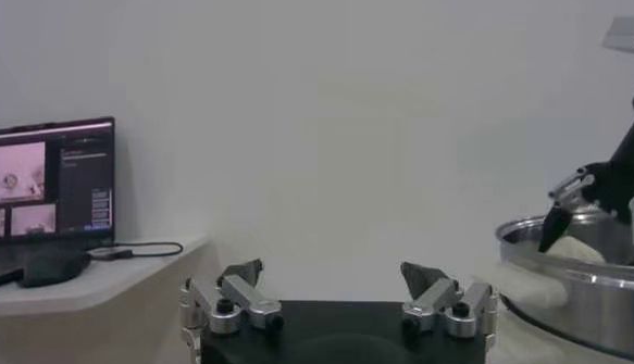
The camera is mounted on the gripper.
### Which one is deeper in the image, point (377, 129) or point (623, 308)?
Point (377, 129), I'd say.

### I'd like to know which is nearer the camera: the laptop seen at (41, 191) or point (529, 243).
Closer: point (529, 243)

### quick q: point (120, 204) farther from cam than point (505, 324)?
Yes

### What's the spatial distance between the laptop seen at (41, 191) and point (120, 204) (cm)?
It comes to 14.6cm.

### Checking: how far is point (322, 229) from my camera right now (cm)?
That's 70.5cm.

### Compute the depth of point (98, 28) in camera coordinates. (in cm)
Approximately 74.0cm.

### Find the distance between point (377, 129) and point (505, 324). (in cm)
About 41.0cm, straight-line.

